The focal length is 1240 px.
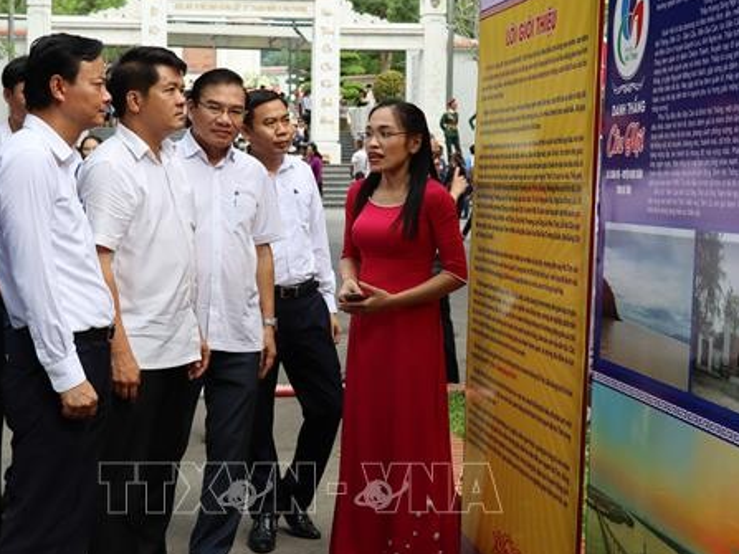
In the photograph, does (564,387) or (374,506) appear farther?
(374,506)

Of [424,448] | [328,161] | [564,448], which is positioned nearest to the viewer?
[564,448]

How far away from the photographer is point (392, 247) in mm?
4338

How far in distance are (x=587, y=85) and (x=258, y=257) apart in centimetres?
168

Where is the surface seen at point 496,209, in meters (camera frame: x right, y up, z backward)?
(0.42, 0.22, -4.14)

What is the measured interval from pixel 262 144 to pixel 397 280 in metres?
1.03

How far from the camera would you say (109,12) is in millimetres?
32596

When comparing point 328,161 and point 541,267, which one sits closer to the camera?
point 541,267

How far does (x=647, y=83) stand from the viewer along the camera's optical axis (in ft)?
9.74

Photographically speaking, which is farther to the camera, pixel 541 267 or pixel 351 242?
pixel 351 242

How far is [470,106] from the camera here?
34.5 metres

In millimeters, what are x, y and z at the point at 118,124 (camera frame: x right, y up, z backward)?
(-803, 486, -3934)

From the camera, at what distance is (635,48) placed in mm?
3026

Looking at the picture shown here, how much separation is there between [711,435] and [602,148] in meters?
0.87

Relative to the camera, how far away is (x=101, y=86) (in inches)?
136

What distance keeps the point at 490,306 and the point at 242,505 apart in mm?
1148

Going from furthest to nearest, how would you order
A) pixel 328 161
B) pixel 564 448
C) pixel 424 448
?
pixel 328 161, pixel 424 448, pixel 564 448

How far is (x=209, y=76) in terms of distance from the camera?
4.35 m

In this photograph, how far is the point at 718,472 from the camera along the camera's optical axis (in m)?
2.68

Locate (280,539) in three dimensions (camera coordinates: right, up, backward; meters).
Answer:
(-0.36, -1.06, -5.00)

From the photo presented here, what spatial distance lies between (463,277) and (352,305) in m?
0.40

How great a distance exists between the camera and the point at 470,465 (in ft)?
14.5

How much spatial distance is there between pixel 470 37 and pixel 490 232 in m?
30.4
